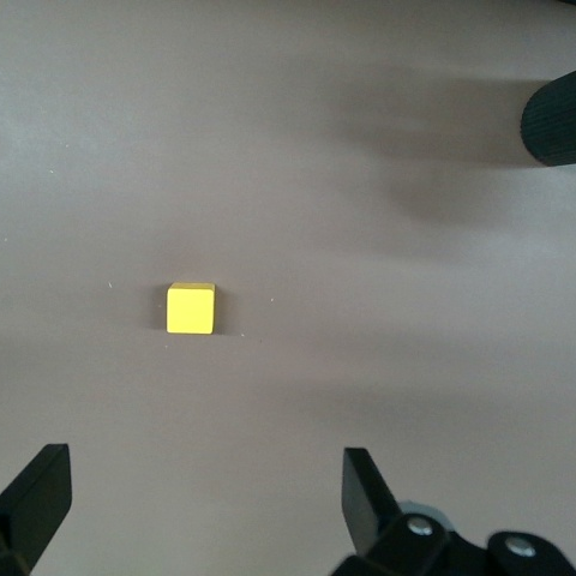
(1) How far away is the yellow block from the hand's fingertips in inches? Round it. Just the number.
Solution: 14
